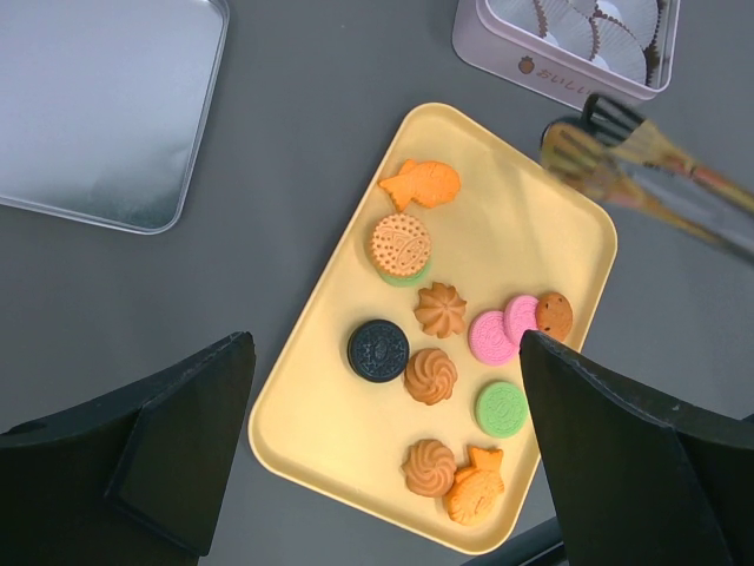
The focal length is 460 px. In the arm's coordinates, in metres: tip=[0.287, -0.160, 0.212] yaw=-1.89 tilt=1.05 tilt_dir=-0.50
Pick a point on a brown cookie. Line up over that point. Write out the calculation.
Brown cookie: at (554, 309)
Spot straight below the gripper: (310, 350)
Offset right in the image ≈ 0.196 m
Offset up in the image ≈ 0.033 m
Image right, in the arm's axes = (cos(yaw), sin(yaw)) = (cos(-1.89), sin(-1.89)) = (-0.314, -0.949)
Image up, in the arm's axes = (-sin(yaw), cos(yaw)) = (0.949, -0.314)
Move = offset right · image right + offset up · image up = 0.196 · (-0.314, -0.949) + 0.033 · (0.949, -0.314) = (-0.030, -0.196) m
Target = tip + move = (0.287, -0.160) + (-0.030, -0.196) = (0.257, -0.356) m
Length of the move = √((-0.030)² + (-0.196)²) = 0.198 m
Lined up already (within 0.02 m)? 0.198 ≥ 0.02, so no
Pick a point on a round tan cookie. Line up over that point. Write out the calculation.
Round tan cookie: at (398, 244)
Spot straight below the gripper: (310, 350)
Offset right in the image ≈ 0.059 m
Offset up in the image ≈ 0.076 m
Image right, in the arm's axes = (cos(yaw), sin(yaw)) = (cos(-1.89), sin(-1.89)) = (-0.314, -0.949)
Image up, in the arm's axes = (-sin(yaw), cos(yaw)) = (0.949, -0.314)
Move = offset right · image right + offset up · image up = 0.059 · (-0.314, -0.949) + 0.076 · (0.949, -0.314) = (0.054, -0.080) m
Target = tip + move = (0.287, -0.160) + (0.054, -0.080) = (0.341, -0.240) m
Length of the move = √(0.054² + (-0.080)²) = 0.097 m
Lined up already (within 0.02 m)? 0.097 ≥ 0.02, so no
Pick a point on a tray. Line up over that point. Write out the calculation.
Tray: at (331, 430)
Spot straight below the gripper: (310, 350)
Offset right in the image ≈ 0.017 m
Offset up in the image ≈ -0.057 m
Image right, in the arm's axes = (cos(yaw), sin(yaw)) = (cos(-1.89), sin(-1.89)) = (-0.314, -0.949)
Image up, in the arm's axes = (-sin(yaw), cos(yaw)) = (0.949, -0.314)
Move = offset right · image right + offset up · image up = 0.017 · (-0.314, -0.949) + (-0.057) · (0.949, -0.314) = (-0.059, 0.002) m
Target = tip + move = (0.287, -0.160) + (-0.059, 0.002) = (0.228, -0.158) m
Length of the move = √((-0.059)² + 0.002²) = 0.059 m
Lined up already (within 0.02 m)? 0.059 ≥ 0.02, so no
